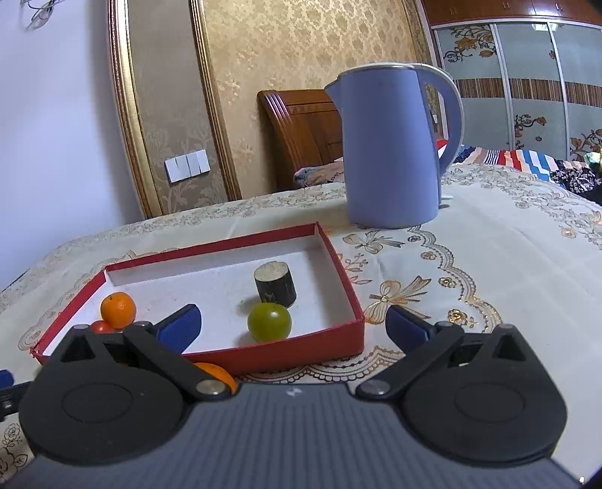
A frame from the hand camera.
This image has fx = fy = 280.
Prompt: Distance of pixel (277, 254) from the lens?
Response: The z-distance from the camera to pixel (277, 254) is 35 centimetres.

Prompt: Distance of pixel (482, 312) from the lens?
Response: The z-distance from the camera to pixel (482, 312) is 19 centimetres.

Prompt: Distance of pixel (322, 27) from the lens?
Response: The z-distance from the camera to pixel (322, 27) is 136 centimetres.

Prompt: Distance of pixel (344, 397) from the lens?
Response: The z-distance from the camera to pixel (344, 397) is 5 centimetres.

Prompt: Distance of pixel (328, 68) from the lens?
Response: The z-distance from the camera to pixel (328, 68) is 145 centimetres.

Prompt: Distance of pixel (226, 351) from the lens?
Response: The z-distance from the camera to pixel (226, 351) is 17 centimetres.

